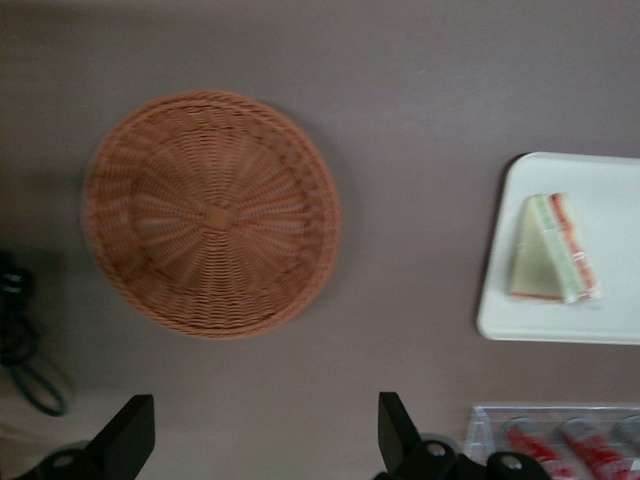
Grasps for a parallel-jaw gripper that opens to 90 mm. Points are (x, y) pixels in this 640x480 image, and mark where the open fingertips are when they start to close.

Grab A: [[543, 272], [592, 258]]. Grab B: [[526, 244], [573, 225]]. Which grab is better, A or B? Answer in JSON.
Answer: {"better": "A", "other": "slips"}

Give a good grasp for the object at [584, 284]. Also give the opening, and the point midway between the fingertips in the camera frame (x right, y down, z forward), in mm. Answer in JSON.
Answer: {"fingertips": [[544, 276], [590, 257]], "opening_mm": 67, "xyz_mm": [336, 30, 530]}

